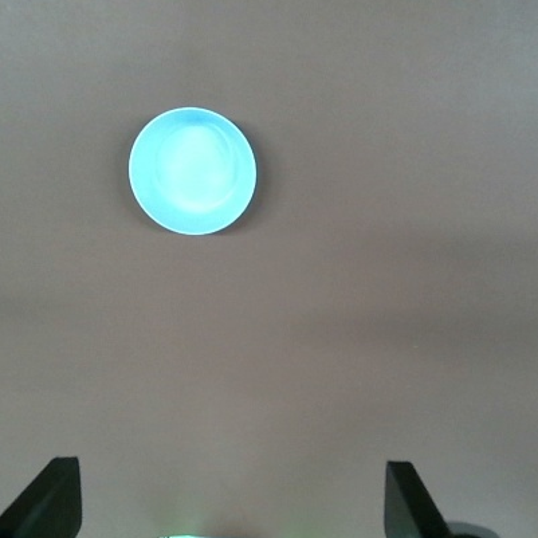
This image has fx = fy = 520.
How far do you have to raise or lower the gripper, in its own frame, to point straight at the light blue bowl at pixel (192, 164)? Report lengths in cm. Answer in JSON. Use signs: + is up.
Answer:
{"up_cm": 13.8}
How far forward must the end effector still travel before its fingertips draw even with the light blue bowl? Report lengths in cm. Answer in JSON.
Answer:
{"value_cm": 38.7}
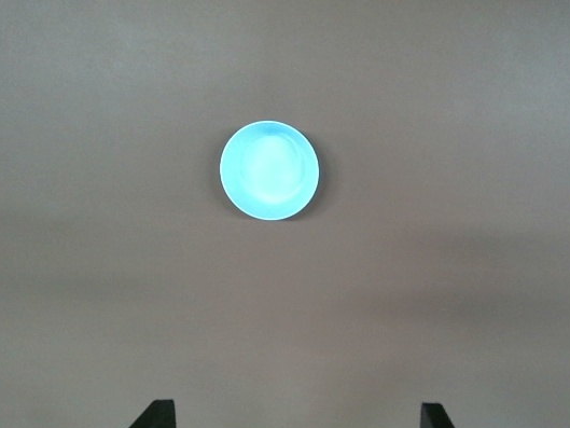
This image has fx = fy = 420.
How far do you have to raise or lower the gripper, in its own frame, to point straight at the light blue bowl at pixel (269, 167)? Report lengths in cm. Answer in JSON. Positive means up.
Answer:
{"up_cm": 13.6}
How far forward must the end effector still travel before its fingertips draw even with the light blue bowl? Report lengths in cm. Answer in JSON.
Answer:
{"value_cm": 40.5}
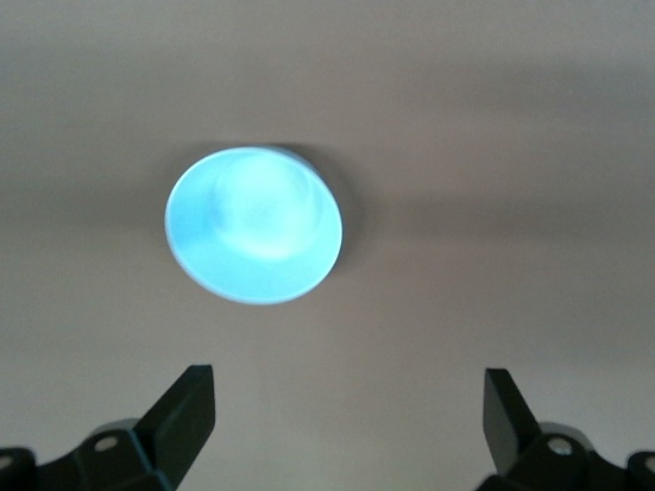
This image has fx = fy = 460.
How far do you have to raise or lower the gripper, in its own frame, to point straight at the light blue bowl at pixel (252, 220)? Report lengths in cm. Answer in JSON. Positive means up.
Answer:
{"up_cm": 2.9}
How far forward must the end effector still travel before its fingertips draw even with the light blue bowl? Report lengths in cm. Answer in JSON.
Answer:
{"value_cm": 20.3}
